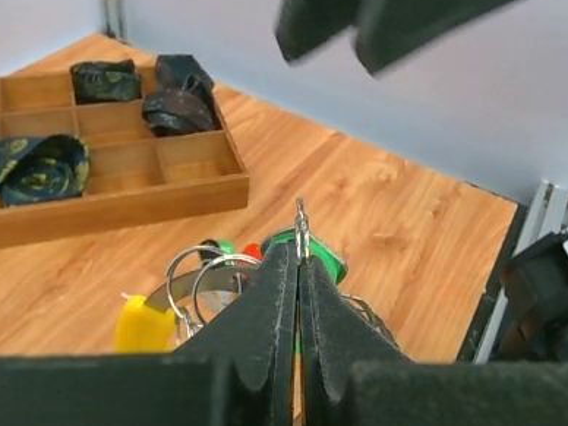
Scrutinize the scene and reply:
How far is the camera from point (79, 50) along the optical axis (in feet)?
2.944

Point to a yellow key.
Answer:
[133, 321]

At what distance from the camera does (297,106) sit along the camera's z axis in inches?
34.99

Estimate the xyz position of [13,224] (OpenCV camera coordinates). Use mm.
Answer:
(-268, 11, 572)

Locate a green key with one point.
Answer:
[334, 271]

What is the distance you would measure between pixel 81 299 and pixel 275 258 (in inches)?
18.34

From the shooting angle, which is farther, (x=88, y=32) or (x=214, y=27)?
(x=88, y=32)

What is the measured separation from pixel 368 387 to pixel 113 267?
58.1 centimetres

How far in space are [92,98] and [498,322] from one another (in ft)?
1.761

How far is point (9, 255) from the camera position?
585 mm

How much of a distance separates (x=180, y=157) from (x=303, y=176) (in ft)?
0.503

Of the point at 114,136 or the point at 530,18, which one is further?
the point at 114,136

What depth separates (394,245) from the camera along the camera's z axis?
646 mm

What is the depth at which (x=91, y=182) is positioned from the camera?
0.664m

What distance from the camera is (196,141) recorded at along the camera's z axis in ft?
2.240

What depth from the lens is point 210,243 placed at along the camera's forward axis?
0.620 m

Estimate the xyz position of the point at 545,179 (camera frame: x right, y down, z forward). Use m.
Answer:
(0.351, -0.045, 0.754)

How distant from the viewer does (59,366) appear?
1.40 inches

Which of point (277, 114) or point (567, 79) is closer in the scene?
point (567, 79)
